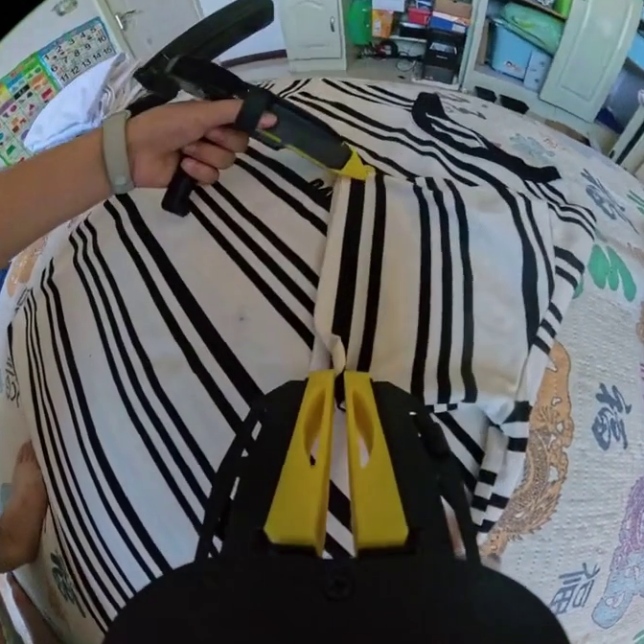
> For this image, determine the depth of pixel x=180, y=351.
approx. 164 mm
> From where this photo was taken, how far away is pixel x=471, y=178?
approx. 198 mm
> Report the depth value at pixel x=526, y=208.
approx. 174 mm
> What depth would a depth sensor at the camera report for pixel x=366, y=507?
approx. 56 mm
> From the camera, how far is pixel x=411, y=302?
approx. 156 mm
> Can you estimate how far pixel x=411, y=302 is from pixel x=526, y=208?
approx. 141 mm
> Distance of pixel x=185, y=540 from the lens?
approx. 117 mm
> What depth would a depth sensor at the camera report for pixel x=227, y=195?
approx. 217 mm
